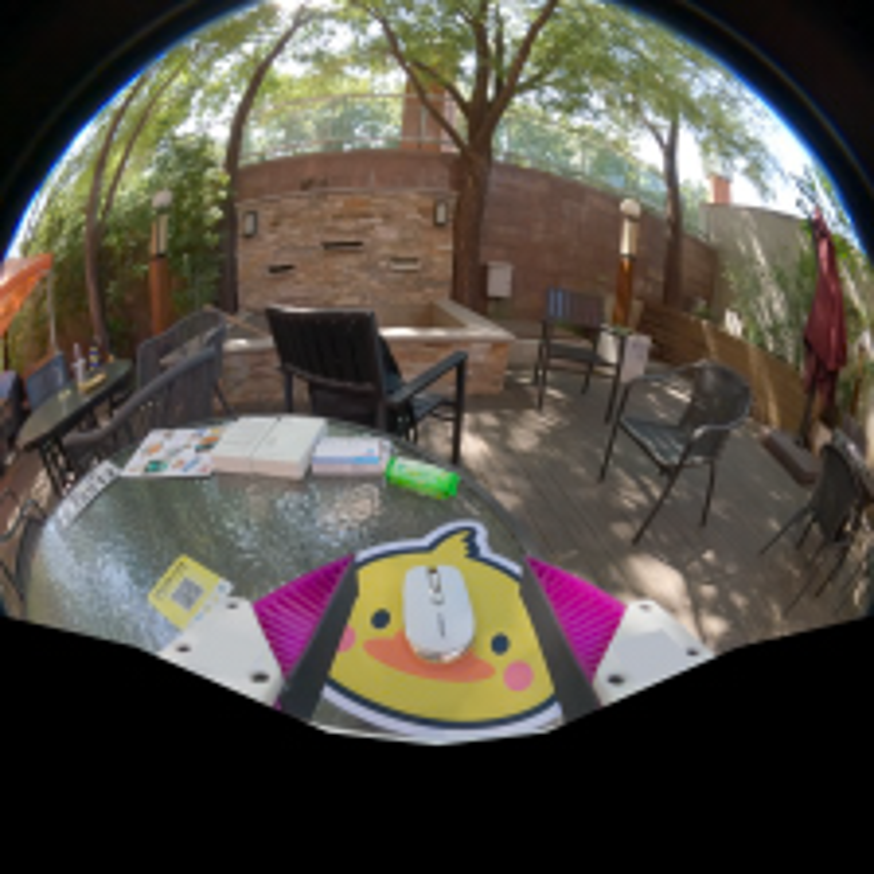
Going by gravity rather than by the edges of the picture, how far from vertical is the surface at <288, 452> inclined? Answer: About 87°
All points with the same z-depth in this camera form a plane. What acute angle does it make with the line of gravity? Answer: About 31°
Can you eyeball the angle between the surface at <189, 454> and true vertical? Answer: About 89°
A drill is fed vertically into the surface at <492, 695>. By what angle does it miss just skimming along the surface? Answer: About 90°
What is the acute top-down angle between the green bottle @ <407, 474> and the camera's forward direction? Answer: About 72°
